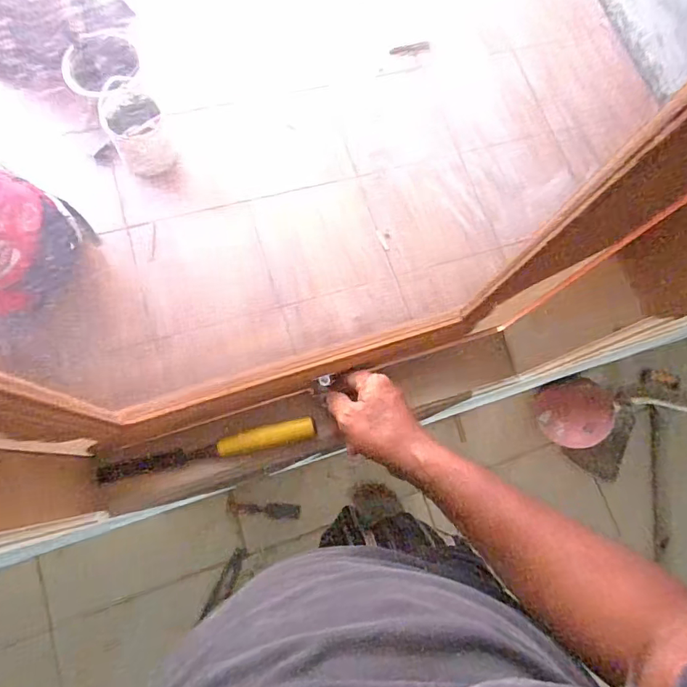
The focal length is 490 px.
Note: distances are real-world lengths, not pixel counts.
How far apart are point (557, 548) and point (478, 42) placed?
2207 millimetres

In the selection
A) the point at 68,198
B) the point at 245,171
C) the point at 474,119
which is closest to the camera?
the point at 68,198

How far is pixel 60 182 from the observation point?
1510mm

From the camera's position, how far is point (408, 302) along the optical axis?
161.3 cm

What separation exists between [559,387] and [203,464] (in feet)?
3.49

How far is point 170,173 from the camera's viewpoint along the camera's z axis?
5.312ft

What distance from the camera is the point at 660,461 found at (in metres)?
1.49

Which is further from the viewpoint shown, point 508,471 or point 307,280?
point 307,280

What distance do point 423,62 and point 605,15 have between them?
75.6cm

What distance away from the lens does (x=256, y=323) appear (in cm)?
154.3

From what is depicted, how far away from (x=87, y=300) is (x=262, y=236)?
574 mm

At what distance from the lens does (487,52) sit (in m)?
2.04

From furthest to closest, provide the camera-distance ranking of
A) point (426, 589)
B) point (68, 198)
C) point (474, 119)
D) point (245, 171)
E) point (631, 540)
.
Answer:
point (474, 119) > point (245, 171) > point (68, 198) > point (631, 540) > point (426, 589)

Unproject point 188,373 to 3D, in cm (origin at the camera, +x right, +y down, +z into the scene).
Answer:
(-47.7, 9.3, 151.5)

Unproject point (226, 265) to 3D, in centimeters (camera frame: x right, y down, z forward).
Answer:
(-38.4, -25.5, 160.9)

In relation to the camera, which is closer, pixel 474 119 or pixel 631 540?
pixel 631 540

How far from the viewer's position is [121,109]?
4.846 feet

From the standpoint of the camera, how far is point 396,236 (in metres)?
1.72

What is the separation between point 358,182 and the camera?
174.8 cm

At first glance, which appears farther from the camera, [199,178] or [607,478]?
[199,178]

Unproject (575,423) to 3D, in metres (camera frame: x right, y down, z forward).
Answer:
(0.644, 0.222, 1.371)

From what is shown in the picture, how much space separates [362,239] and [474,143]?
64.8 centimetres

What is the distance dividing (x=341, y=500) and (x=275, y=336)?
0.53 meters
